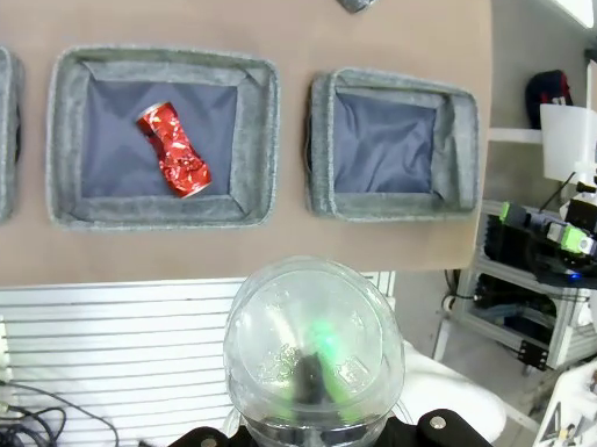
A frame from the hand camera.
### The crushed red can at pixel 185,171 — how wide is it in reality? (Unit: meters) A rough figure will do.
A gripper closing on the crushed red can at pixel 185,171 needs an opening of about 0.04 m.

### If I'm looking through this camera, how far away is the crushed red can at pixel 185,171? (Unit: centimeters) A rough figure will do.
The crushed red can at pixel 185,171 is at a depth of 52 cm.

